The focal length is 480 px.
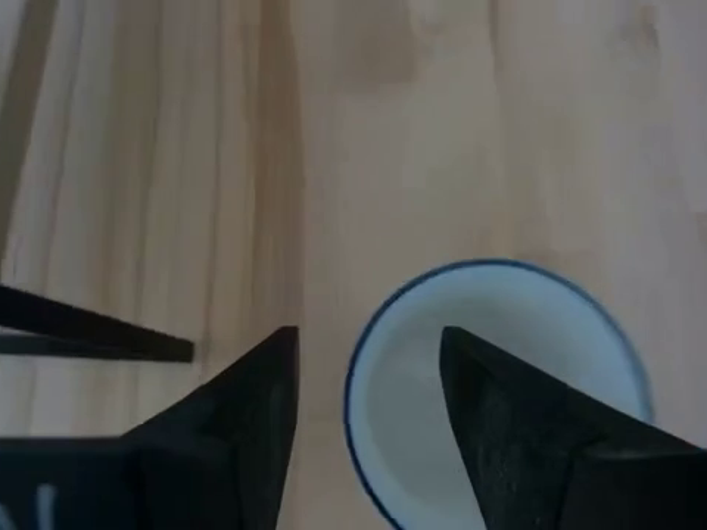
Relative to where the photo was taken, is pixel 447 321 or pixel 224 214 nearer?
pixel 447 321

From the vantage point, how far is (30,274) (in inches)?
10.15

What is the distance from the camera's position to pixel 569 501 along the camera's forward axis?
60mm

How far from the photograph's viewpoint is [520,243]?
0.830 ft

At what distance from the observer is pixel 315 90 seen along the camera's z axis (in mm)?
280

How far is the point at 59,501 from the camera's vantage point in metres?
0.03

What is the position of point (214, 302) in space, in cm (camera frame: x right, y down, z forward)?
(-7.4, 2.0, 25.1)

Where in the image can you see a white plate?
(367, 339)

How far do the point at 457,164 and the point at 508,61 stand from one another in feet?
0.24

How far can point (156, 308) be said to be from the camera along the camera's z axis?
251mm

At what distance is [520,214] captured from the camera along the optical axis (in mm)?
257

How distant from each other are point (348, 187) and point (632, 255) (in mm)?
152

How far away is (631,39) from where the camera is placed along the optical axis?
281 millimetres

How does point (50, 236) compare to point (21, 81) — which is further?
point (50, 236)

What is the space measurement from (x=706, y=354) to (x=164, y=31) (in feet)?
1.16

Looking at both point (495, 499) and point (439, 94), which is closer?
point (495, 499)

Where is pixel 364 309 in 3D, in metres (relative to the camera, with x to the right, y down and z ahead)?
(0.005, 0.023, 0.247)

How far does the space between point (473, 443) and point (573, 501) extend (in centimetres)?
2.9
